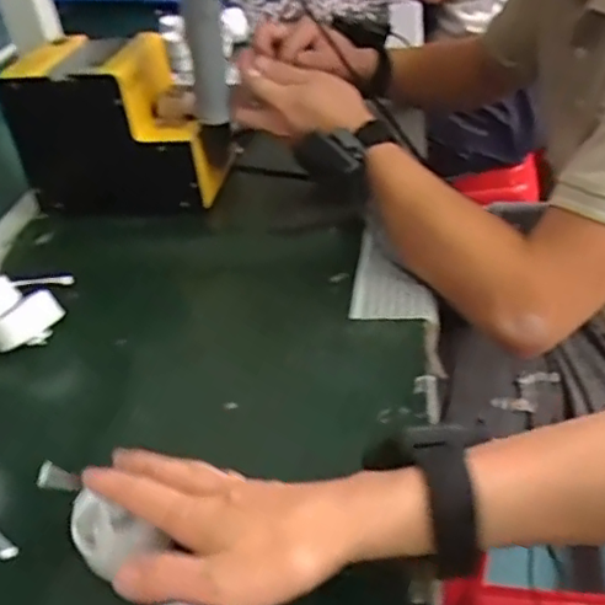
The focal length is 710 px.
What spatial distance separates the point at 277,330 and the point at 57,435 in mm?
179

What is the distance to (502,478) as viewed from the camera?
335mm

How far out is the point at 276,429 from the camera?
18.89 inches

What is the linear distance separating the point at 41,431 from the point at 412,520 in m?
0.320

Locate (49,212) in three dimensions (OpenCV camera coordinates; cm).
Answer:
(-26.1, -9.3, 75.1)

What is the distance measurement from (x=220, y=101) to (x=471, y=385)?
0.380 m

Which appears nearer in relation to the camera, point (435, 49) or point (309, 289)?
point (309, 289)

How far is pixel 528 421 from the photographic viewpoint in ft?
2.357

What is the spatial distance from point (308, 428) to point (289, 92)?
0.319 meters

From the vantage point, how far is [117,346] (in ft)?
1.884

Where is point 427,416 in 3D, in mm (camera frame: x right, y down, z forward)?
(81, 74, 460)

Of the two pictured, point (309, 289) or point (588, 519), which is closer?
point (588, 519)

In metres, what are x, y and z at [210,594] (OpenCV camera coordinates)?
(-0.042, 0.134, 0.328)

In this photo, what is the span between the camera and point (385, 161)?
1.945 ft

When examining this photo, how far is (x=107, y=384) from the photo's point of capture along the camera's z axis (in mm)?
552

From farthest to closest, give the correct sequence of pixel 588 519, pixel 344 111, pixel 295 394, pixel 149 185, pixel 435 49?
pixel 435 49 → pixel 149 185 → pixel 344 111 → pixel 295 394 → pixel 588 519

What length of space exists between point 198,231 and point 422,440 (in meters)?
0.416

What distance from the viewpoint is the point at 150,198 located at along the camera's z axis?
0.723m

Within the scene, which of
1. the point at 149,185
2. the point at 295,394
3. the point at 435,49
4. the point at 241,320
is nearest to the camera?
the point at 295,394

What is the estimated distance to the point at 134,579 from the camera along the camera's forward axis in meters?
0.339

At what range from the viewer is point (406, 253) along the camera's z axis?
56.8 centimetres

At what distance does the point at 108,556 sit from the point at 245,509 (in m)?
0.101
